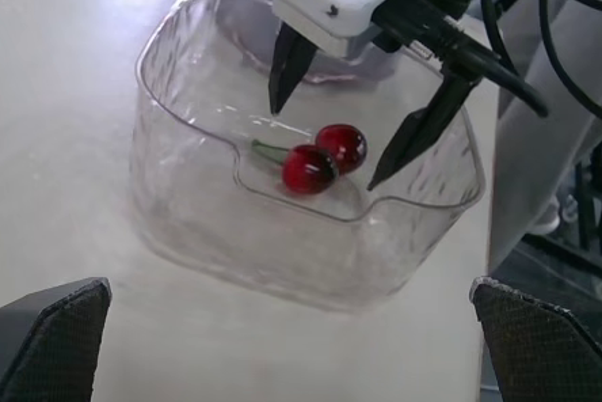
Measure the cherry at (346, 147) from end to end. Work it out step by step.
Physical size ≈ 2.9 cm
Edge pixels: (328, 126), (360, 163)
Size in pixels = √((360 − 328)² + (163 − 126)²) = 49 px
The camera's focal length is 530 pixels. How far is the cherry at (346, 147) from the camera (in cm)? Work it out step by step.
Distance from the camera = focal length × physical size / size in pixels = 530 × 2.9 / 49 = 31.4 cm
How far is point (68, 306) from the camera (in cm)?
8.0
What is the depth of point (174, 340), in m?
0.218
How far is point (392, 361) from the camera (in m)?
0.244
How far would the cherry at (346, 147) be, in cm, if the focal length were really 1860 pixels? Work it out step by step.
Distance from the camera = focal length × physical size / size in pixels = 1860 × 2.9 / 49 = 110.1 cm
